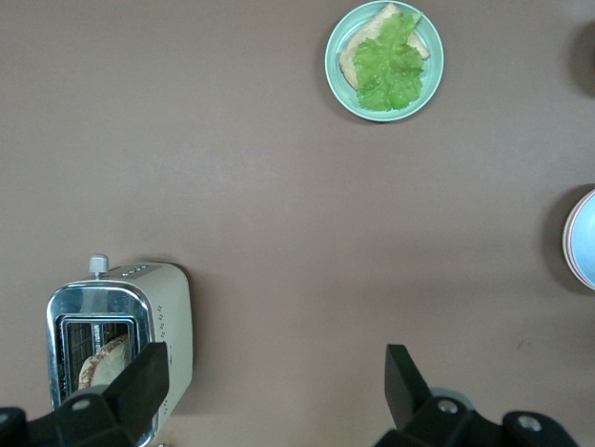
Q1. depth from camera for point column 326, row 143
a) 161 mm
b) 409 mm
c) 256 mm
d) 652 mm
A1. d)

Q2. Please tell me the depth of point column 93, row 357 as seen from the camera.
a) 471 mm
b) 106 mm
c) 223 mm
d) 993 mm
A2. a)

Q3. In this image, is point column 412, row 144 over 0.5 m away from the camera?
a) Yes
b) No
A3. a)

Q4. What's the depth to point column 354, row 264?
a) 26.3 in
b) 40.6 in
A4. a)

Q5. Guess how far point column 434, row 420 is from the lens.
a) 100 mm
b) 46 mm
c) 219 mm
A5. a)

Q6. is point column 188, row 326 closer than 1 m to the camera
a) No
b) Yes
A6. b)

